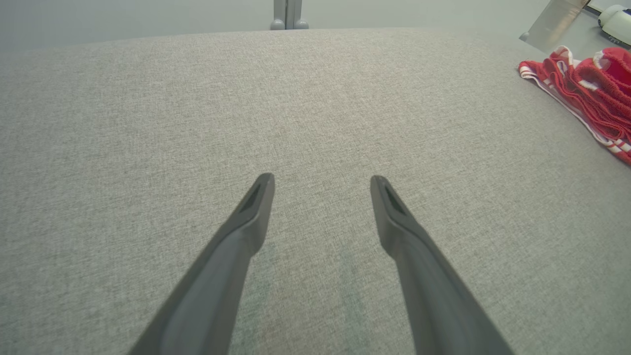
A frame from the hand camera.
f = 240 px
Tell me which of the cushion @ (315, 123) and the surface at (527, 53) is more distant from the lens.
surface at (527, 53)
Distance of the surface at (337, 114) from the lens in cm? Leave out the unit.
21.9
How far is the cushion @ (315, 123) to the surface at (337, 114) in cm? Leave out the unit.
2.5
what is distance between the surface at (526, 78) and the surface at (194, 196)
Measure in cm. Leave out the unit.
44.9
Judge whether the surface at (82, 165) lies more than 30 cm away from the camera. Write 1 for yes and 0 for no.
0
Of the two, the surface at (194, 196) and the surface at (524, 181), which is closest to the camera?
surface at (194, 196)
